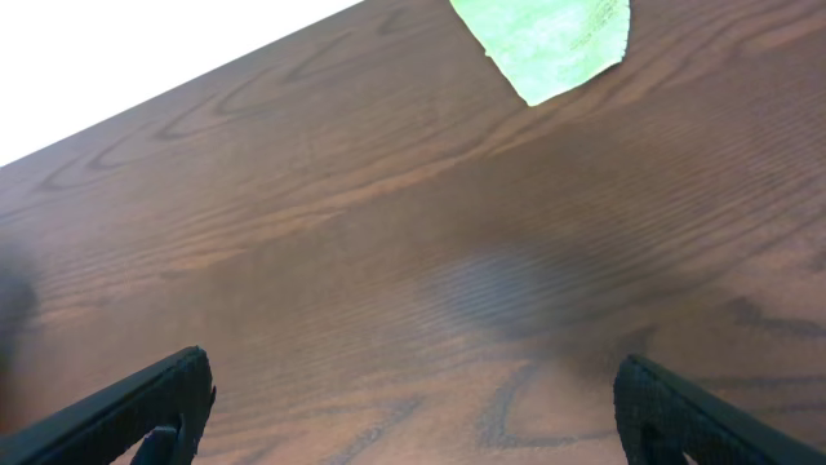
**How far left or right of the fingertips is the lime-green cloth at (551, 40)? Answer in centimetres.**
13.8 cm right to line up with the lime-green cloth.

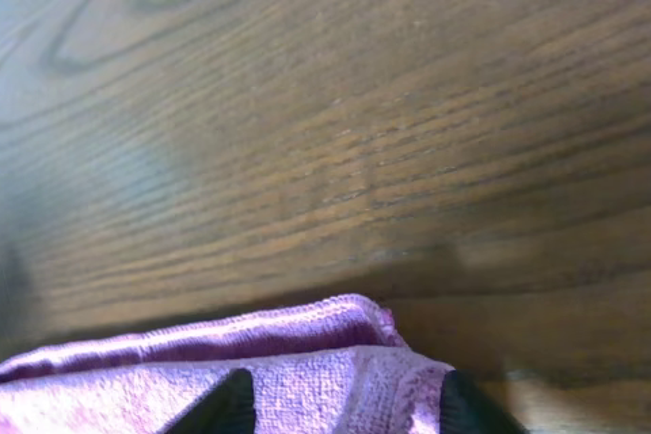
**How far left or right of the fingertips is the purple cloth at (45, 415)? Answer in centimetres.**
13.8 cm left to line up with the purple cloth.

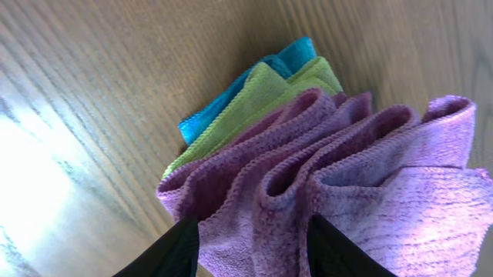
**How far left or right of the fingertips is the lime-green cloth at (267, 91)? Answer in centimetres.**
1.3 cm right to line up with the lime-green cloth.

